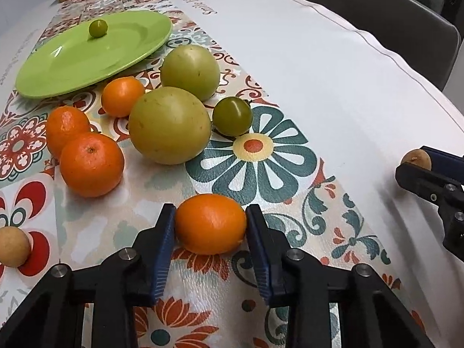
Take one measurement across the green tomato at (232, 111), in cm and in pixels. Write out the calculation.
Actual size ≈ 2.9 cm
Edges: (232, 96), (232, 138)
Size in the image = 138 − 96 = 42 px
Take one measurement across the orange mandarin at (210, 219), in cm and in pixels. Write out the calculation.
Actual size ≈ 3.0 cm
Edges: (210, 193), (210, 255)
Size in the image = 255 − 193 = 62 px
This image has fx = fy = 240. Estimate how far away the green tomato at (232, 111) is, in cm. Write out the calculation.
Distance = focal length × actual size / size in the image = 240 × 2.9 / 42 = 16.6 cm
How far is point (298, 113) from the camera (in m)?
0.186
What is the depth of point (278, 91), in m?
0.204
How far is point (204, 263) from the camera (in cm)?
11.7
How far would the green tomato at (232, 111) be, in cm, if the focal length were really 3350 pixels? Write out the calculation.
Distance = focal length × actual size / size in the image = 3350 × 2.9 / 42 = 231.3 cm
